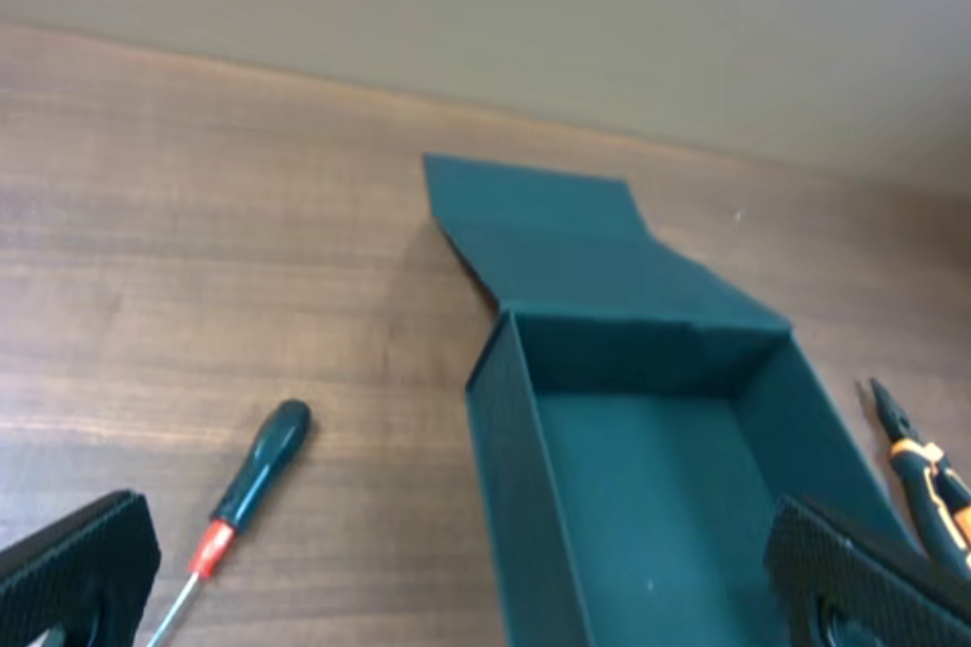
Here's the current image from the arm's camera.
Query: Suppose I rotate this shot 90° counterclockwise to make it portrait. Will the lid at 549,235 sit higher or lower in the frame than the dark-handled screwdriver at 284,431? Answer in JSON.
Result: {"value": "higher"}
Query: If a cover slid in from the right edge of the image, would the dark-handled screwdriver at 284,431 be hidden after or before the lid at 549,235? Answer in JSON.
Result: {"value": "after"}
